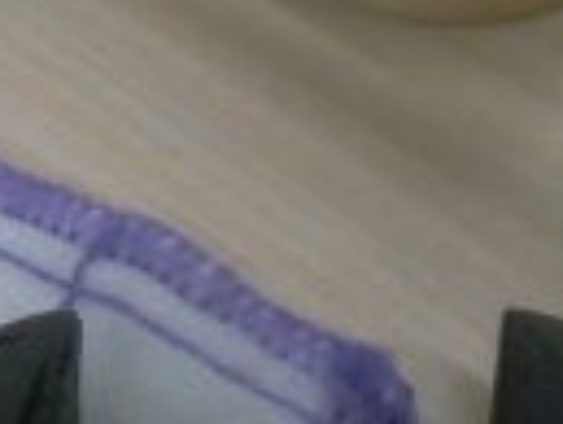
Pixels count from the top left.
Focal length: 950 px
Input: Can you tell how far the spot at pixel (460, 142) is from the camera?
Output: 13.0 centimeters
Input: From the camera, how far is the spot at pixel (390, 308)?
Output: 11.9 centimeters
Input: Please tell me the depth of the spot at pixel (19, 255) as seen from the camera.
Output: 12.1 centimeters
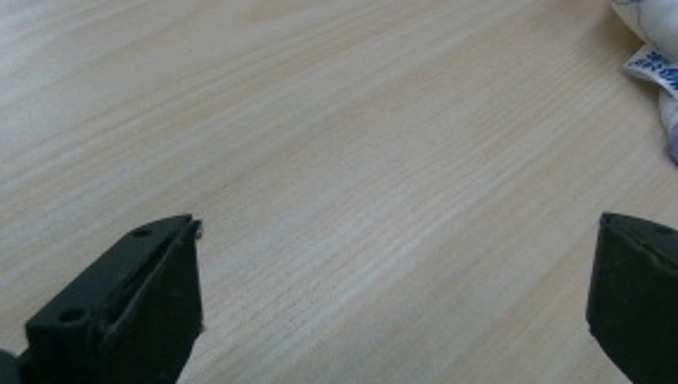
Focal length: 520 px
Input: Can you tell how far the spot at pixel (330, 77) is from the camera?
Output: 17.9 centimeters
Input: From the camera, how far is the spot at pixel (280, 48)?
Output: 18.4 centimeters
Input: Please tell me the depth of the spot at pixel (634, 167) as seen from the camera.
Output: 17.1 centimeters
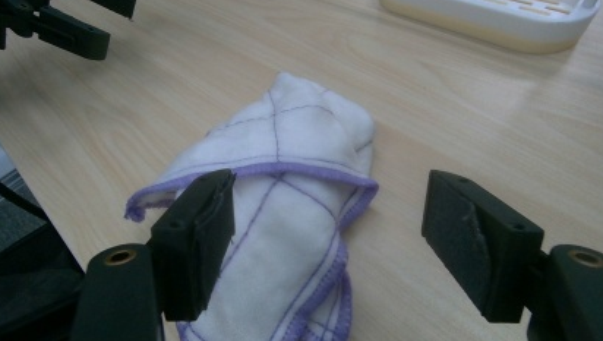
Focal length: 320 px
Input: Can you tell how far the cloth at (290, 160) is from the camera?
Output: 14.9 centimeters
Input: From the camera, how far is the spot at pixel (130, 73)?
Output: 28.4 centimeters
Input: Please tell me the depth of the spot at pixel (136, 182) as seen from the camera.
Output: 21.2 centimeters
